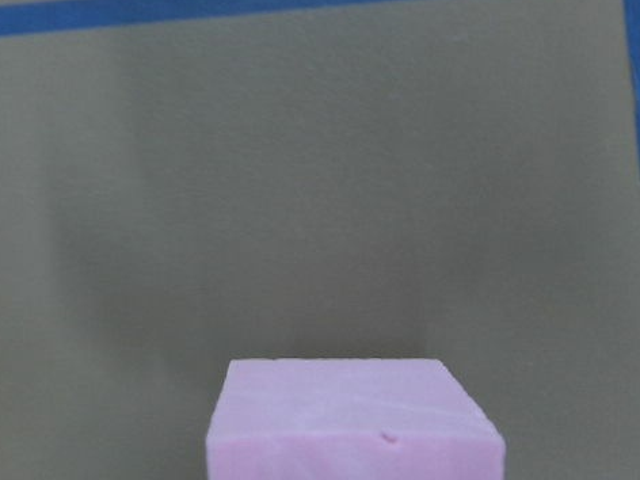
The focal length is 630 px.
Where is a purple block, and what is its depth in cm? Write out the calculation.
Position in the image: (341, 441)
Opposite edges: (206, 441), (502, 441)
Span in the image = 502 − 206 = 296 px
Physical span ≈ 5.9 cm
Distance from the camera = focal length × physical span / span in the image = 630 × 5.9 / 296 = 12.6 cm
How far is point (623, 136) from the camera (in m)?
0.202
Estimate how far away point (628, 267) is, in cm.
20.2
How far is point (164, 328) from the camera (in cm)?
20.3
